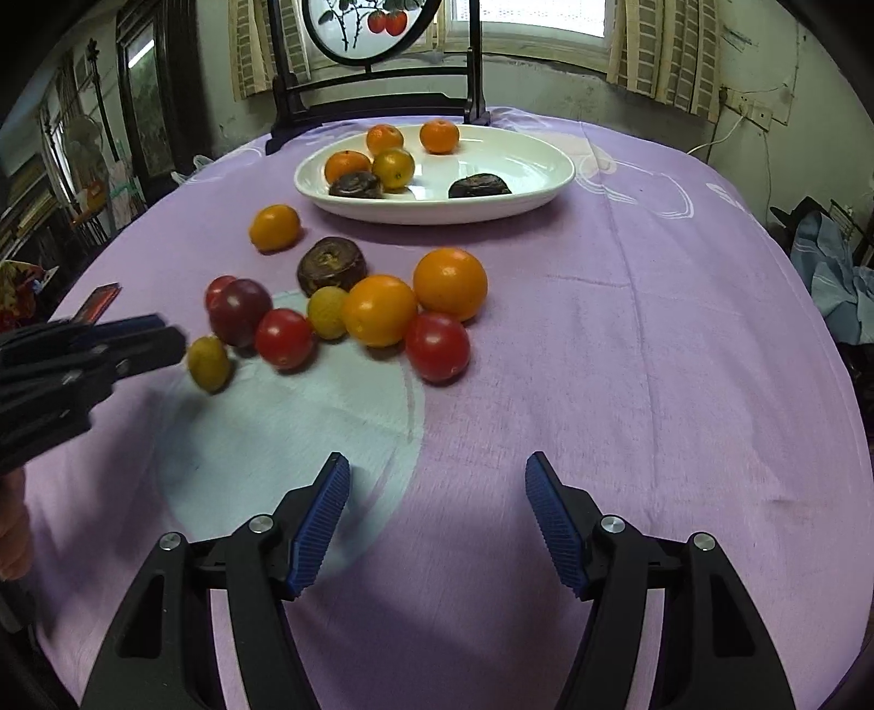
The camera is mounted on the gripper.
I need the width of the red tomato at pixel (435, 341). I need it in cm. Answer in JSON.

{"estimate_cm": 2.7}

In the actual world, the wide round white ceramic plate at pixel (532, 166) is how far from the dark brown wrinkled round fruit at pixel (335, 260) in cm? Answer in JSON.

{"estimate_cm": 24.2}

Give me the depth of the red tomato at pixel (435, 341). I need it in cm. Answer in JSON.

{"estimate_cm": 14.1}

